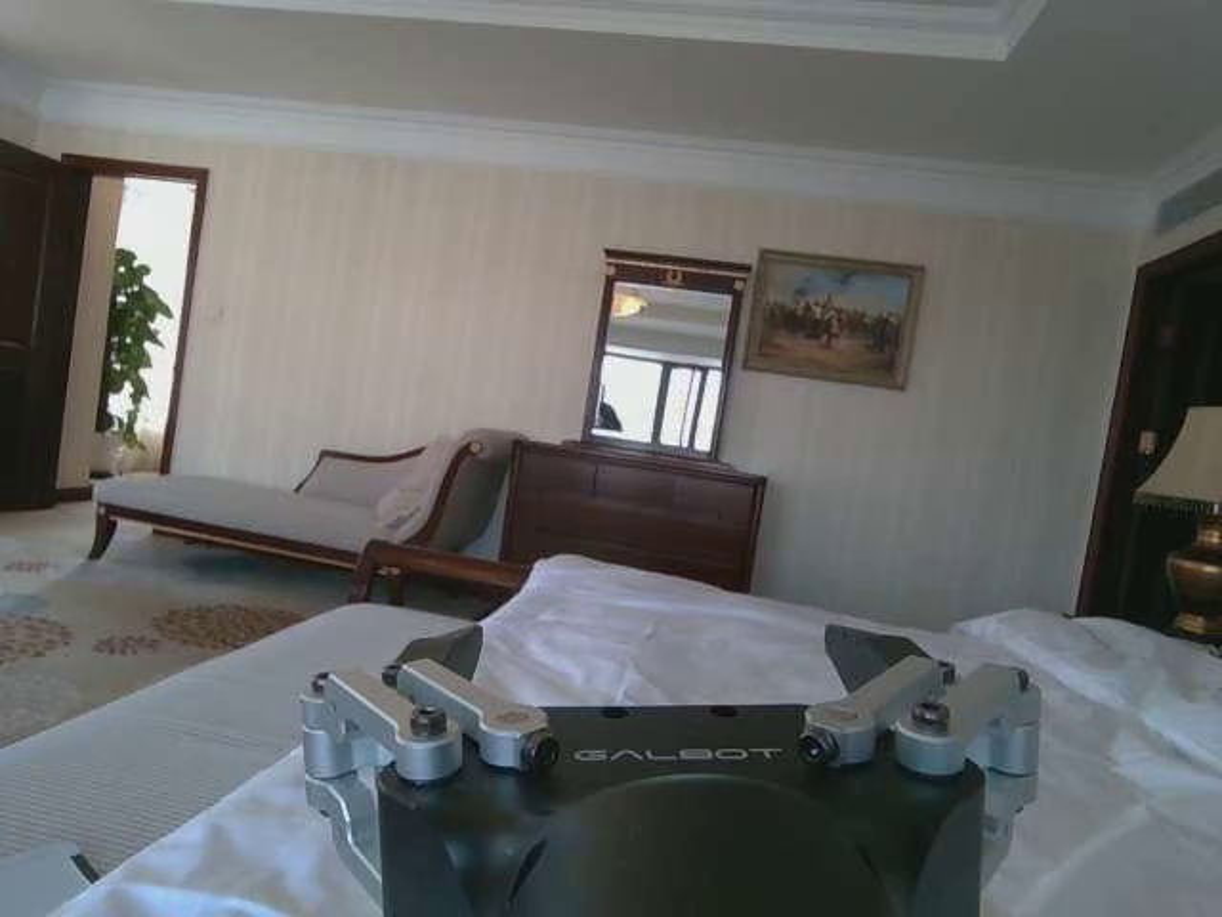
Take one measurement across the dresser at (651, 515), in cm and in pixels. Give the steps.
Actual size ≈ 113.8 cm
Edge pixels: (507, 496), (757, 530)
Apparent size = √((757 − 507)² + (530 − 496)²) = 252 px
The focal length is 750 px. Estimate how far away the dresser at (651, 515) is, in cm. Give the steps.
Depth = focal length × actual size ÷ apparent size = 750 × 113.8 ÷ 252 = 338.7 cm
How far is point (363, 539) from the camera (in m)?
3.310
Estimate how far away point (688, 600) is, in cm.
158.5
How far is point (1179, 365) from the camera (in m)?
3.214
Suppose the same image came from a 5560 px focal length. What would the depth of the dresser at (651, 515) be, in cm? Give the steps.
Depth = focal length × actual size ÷ apparent size = 5560 × 113.8 ÷ 252 = 2510.8 cm
